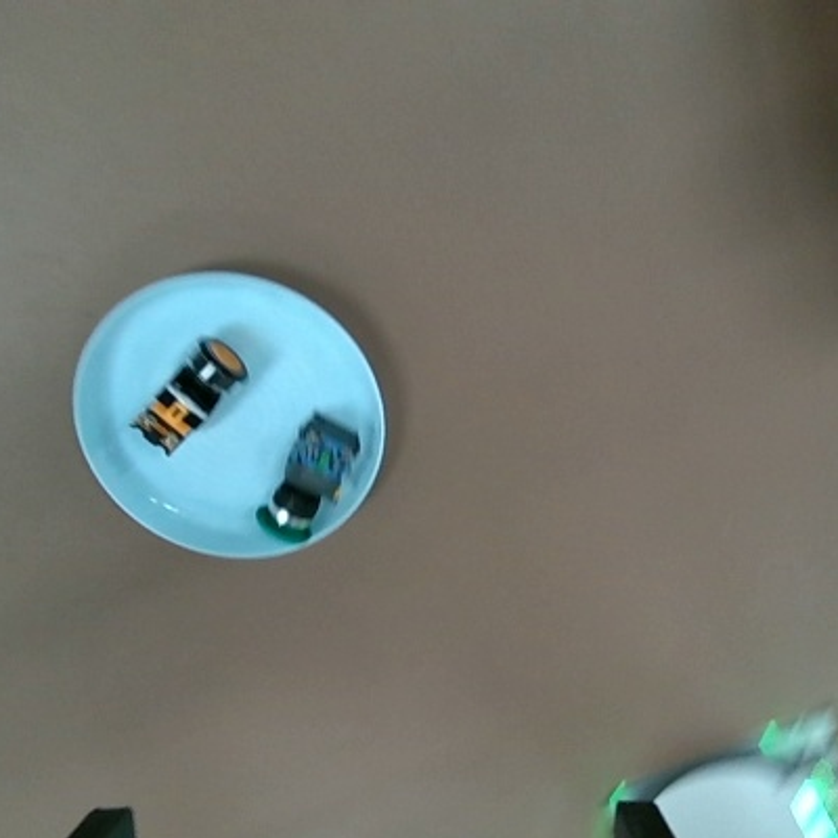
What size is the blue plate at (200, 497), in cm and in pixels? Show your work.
Physical span ≈ 18.8 cm
Edges: (74, 415), (384, 415)
Span in pixels = 384 - 74 = 310 px
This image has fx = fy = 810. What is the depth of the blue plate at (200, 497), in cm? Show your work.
Depth = focal length · physical span / span in pixels = 810 · 18.8 / 310 = 49.1 cm
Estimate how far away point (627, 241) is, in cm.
46.9
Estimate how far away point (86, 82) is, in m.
0.418
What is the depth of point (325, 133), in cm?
43.5
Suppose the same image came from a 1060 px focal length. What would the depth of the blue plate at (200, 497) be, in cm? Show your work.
Depth = focal length · physical span / span in pixels = 1060 · 18.8 / 310 = 64.3 cm
